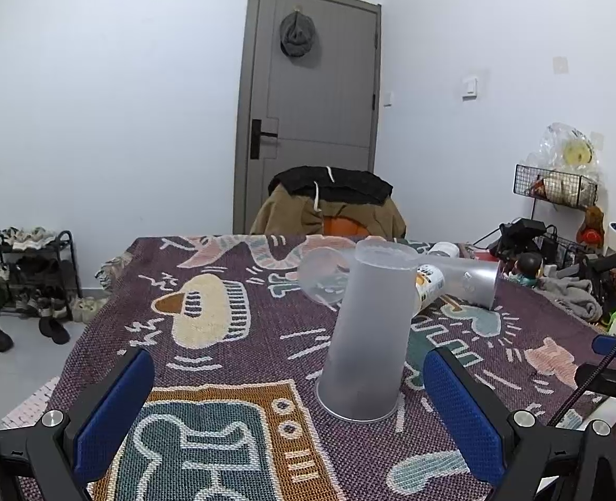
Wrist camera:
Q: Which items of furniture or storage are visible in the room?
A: A table covered with a patterned cloth, a chair with a jacket draped over it, a shoe rack and a wire basket on the wall are visible.
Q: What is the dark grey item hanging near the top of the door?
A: It appears to be a cap.
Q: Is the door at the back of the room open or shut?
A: The door is shut.
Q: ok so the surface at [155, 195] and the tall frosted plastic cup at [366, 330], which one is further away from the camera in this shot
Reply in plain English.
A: The surface at [155, 195] is deeper.
